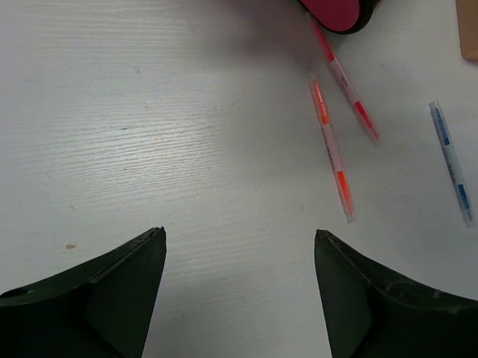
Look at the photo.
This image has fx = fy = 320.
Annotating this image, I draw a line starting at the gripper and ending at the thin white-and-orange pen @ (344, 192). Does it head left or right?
Right

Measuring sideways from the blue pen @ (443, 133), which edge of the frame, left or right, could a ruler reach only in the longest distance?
Left

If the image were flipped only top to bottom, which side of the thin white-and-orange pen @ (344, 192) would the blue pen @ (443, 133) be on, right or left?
Right

